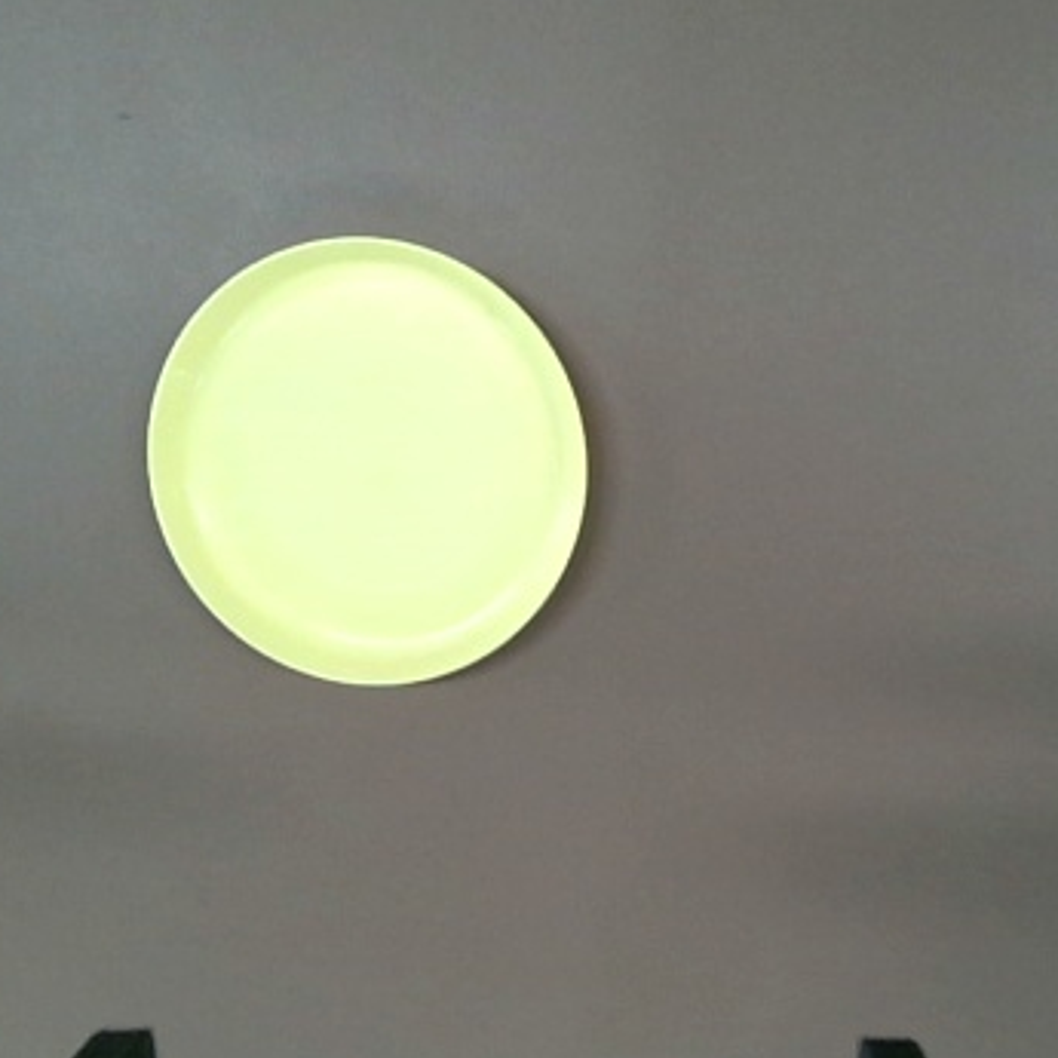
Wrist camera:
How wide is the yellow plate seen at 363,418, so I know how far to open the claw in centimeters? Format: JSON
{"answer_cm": 18.5}

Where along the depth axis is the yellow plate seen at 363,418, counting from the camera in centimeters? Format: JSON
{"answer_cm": 50.2}

